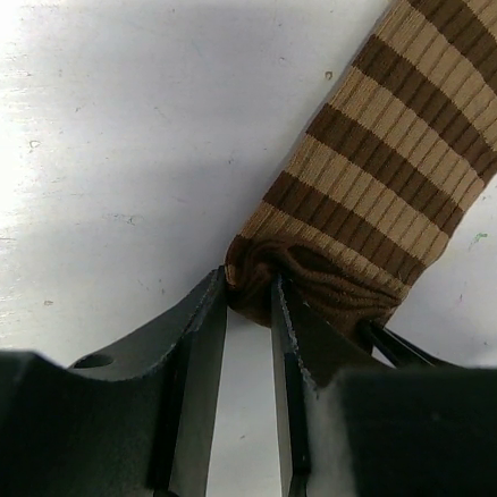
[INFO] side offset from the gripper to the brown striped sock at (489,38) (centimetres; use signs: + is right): 8.2
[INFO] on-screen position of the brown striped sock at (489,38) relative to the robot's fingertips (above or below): above
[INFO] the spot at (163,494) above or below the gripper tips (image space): below
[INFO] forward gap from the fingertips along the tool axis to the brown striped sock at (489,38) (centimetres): 6.6
